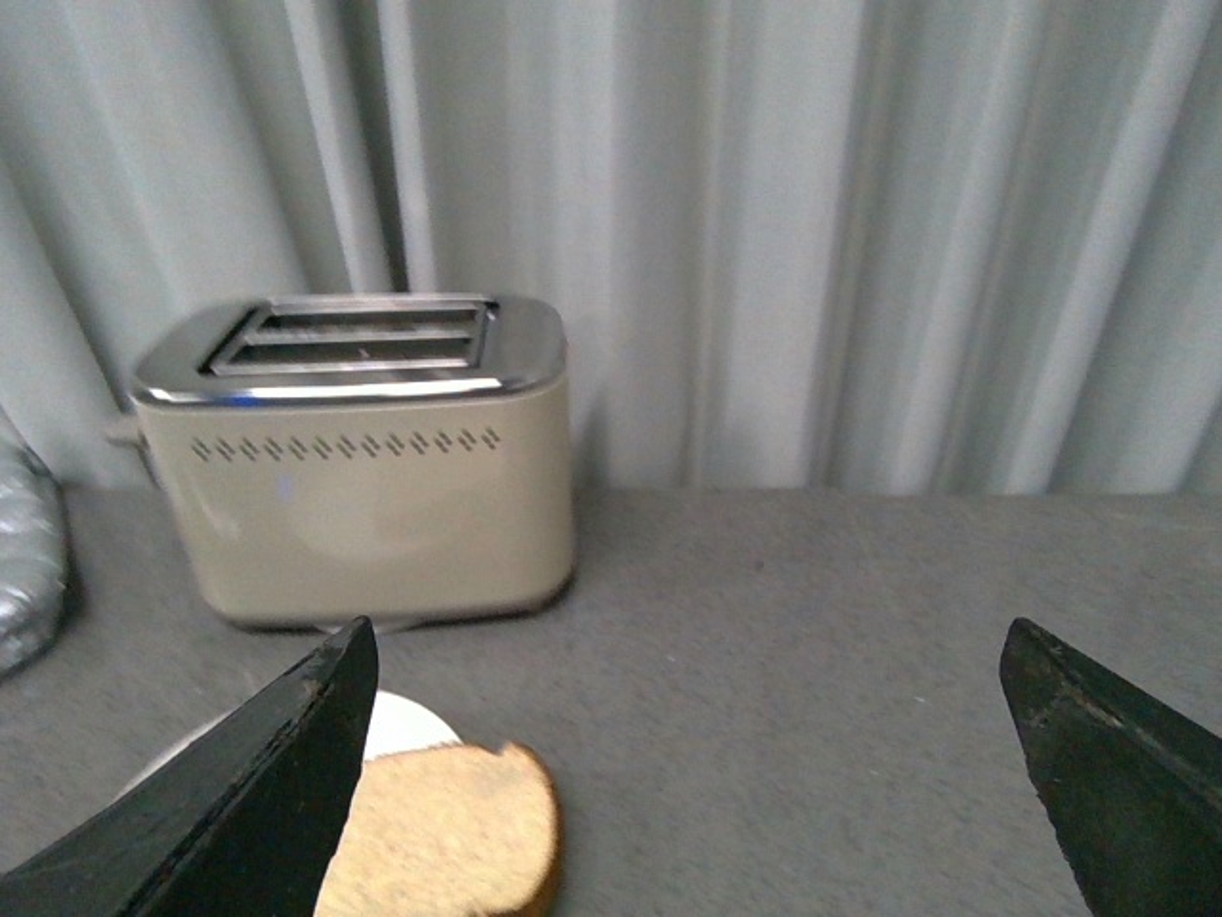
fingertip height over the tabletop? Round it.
The drop is 28 cm.
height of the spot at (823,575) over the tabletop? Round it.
It's 0 cm up.
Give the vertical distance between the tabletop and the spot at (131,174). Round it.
It's 26 cm up.
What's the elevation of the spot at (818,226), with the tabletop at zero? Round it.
Its height is 22 cm.
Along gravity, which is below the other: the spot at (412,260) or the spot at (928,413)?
It's the spot at (928,413).
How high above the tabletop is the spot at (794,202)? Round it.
It's 24 cm up.
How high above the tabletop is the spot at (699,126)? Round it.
Its height is 28 cm.
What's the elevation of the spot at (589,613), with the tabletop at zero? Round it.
Its height is 0 cm.
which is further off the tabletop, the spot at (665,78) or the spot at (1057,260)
It's the spot at (665,78).
